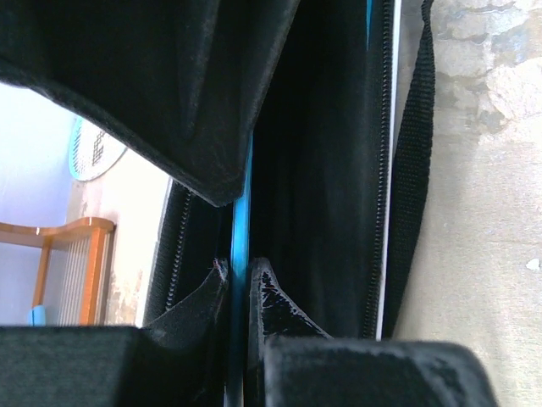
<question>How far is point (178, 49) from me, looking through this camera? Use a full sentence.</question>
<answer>Point (178, 49) appears at a camera distance of 9.2 cm.</answer>
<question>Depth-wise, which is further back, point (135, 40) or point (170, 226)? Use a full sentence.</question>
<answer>Of the pair point (135, 40) and point (170, 226), the one farther out is point (170, 226).</answer>
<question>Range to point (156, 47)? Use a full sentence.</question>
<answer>The picture puts point (156, 47) at a depth of 8.7 cm.</answer>
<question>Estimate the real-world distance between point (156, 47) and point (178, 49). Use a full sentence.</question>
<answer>The distance of point (156, 47) from point (178, 49) is about 0.6 cm.</answer>
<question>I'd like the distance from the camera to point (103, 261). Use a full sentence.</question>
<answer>Relative to the camera, point (103, 261) sits at a depth of 43.8 cm.</answer>
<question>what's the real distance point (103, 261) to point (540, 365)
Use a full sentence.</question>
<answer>The distance from point (103, 261) to point (540, 365) is 42.5 cm.</answer>
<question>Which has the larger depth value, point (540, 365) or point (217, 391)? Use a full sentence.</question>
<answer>Of the two, point (540, 365) and point (217, 391), the farther is point (540, 365).</answer>
